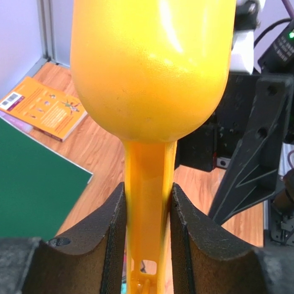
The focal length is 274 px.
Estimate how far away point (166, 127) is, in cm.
9.8
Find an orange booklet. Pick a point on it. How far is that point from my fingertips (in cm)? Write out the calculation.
Where the fingertips would meet: pixel (148, 189), depth: about 14.9 cm
Orange booklet: pixel (42, 107), depth: about 70.6 cm
Ahead = object depth - fingertip depth = 70.6 - 14.9 = 55.7 cm
Right of the fingertips: about -27.7 cm
Down from the fingertips: about -14.0 cm
Distance = sqrt(ahead^2 + right^2 + down^2) = sqrt(55.7^2 + (-27.7)^2 + (-14.0)^2) = 63.8 cm
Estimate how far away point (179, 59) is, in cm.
8.7
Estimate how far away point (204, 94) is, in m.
0.096
